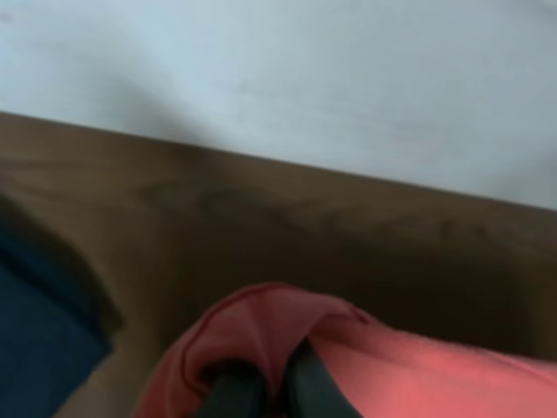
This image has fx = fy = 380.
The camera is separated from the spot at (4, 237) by 44.6 cm.
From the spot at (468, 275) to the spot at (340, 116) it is 37.5 cm.
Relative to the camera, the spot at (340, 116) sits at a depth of 56.9 cm.
